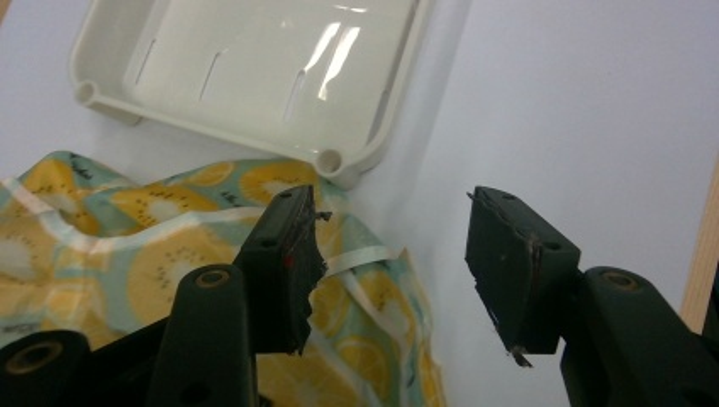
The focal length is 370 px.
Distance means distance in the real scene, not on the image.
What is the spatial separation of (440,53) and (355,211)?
10.8 centimetres

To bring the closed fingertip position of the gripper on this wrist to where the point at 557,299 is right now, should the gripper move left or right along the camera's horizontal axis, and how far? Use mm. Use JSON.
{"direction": "right", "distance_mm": 30}

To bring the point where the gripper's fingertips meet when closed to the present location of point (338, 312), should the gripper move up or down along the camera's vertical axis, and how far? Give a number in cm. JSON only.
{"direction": "down", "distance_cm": 4.2}

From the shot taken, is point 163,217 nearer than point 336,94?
Yes

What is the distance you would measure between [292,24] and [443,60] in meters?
0.101

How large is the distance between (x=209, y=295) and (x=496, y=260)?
64 millimetres

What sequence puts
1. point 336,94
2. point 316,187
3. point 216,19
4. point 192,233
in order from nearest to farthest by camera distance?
point 192,233
point 316,187
point 336,94
point 216,19

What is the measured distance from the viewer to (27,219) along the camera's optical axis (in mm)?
159

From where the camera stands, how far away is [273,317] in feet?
0.254

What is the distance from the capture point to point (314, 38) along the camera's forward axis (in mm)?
235

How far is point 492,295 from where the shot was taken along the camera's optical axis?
0.089 metres

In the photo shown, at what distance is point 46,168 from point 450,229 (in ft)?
0.729

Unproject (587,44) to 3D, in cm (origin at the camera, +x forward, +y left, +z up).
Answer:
(20.5, -12.8, 8.9)

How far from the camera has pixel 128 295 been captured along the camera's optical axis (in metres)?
0.146

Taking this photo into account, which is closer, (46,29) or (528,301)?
(528,301)

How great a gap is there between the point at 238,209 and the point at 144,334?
10.6 cm

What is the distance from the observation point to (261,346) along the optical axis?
0.258ft

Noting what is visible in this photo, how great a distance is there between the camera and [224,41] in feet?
0.813

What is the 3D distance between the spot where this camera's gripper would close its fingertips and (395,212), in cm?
10.0

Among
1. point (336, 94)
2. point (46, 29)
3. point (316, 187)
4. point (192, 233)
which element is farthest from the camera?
point (46, 29)

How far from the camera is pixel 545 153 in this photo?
0.660 ft

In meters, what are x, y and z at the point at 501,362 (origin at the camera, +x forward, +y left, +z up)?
(0.190, -0.074, -0.082)

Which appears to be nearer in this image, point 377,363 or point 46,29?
point 377,363

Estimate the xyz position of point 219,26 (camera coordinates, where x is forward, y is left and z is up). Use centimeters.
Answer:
(25.1, 9.6, 12.2)

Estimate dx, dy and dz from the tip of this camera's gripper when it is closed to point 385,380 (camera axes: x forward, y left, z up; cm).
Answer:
(4.8, -0.2, -7.0)

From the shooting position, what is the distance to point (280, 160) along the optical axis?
0.717 ft

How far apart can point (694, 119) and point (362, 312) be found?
7.76 inches
